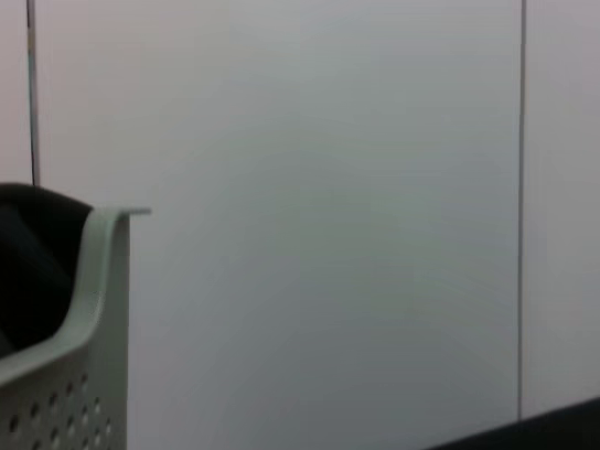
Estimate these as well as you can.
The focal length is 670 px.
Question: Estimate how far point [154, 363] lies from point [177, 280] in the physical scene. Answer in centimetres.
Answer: Somewhere around 5.4 centimeters.

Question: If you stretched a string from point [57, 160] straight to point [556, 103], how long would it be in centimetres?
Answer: About 42.3 centimeters, straight-line.

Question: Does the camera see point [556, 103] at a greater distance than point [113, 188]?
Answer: yep

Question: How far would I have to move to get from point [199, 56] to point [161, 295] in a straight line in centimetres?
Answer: roughly 15.4 centimeters

